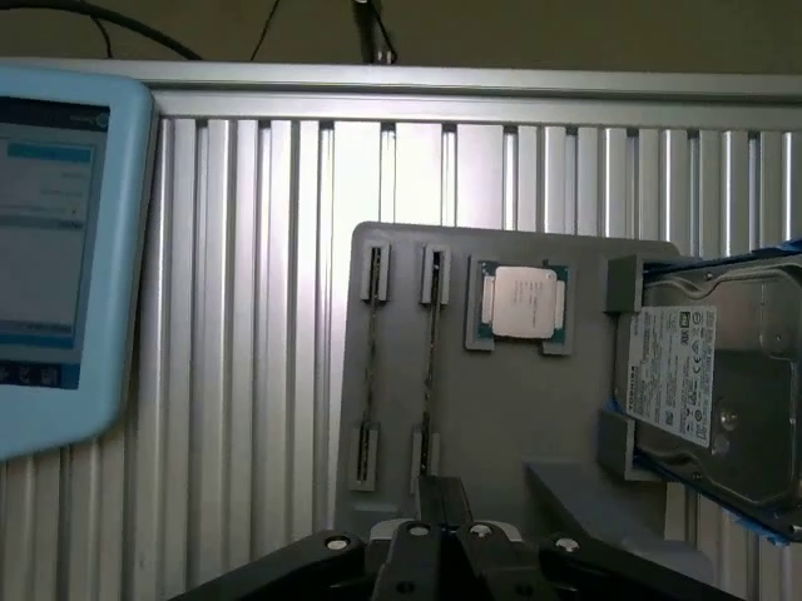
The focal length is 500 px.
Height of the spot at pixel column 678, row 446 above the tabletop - 3.3 inches
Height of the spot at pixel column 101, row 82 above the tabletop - 1.3 inches
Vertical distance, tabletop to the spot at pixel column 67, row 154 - 1.2 inches
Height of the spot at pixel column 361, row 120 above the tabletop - 0.0 inches
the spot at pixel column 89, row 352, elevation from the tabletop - 1.5 inches
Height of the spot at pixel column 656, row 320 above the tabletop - 2.3 inches
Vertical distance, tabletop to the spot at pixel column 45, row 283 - 1.3 inches
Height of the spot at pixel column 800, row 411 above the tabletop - 5.9 inches
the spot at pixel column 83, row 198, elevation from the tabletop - 1.3 inches
